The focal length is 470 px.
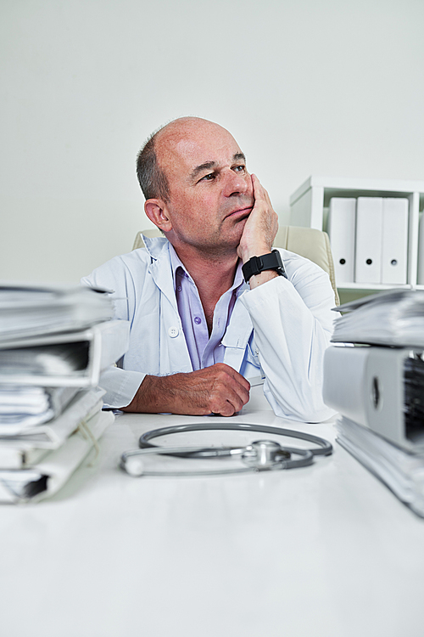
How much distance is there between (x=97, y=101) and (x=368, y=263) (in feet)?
4.84

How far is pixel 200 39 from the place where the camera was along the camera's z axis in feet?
7.50

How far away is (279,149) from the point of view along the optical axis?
235 centimetres

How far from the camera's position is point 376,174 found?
237cm

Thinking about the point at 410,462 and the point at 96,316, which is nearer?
the point at 410,462

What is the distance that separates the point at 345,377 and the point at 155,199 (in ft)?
3.86

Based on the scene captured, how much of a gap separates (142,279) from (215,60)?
1.51 m

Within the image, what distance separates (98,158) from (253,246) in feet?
4.63

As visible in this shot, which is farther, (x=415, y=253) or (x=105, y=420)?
(x=415, y=253)

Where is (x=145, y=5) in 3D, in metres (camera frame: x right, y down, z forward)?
(-0.32, -1.50, 2.27)

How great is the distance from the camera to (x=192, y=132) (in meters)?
1.34

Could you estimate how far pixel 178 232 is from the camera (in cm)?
143

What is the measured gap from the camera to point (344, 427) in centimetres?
51

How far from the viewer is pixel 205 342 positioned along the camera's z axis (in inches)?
53.1

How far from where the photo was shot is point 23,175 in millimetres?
2232

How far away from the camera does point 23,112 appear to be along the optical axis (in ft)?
7.32

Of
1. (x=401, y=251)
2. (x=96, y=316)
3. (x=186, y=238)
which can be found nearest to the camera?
(x=96, y=316)

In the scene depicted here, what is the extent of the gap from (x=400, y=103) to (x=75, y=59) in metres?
1.62

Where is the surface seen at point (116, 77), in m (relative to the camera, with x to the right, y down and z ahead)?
(-0.46, -1.15, 2.26)

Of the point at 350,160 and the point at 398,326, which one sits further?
the point at 350,160

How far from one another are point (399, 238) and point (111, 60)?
62.2 inches

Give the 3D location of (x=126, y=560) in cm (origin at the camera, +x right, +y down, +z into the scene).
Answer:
(-5, 14, 27)

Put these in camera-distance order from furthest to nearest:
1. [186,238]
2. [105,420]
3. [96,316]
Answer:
[186,238] > [105,420] > [96,316]
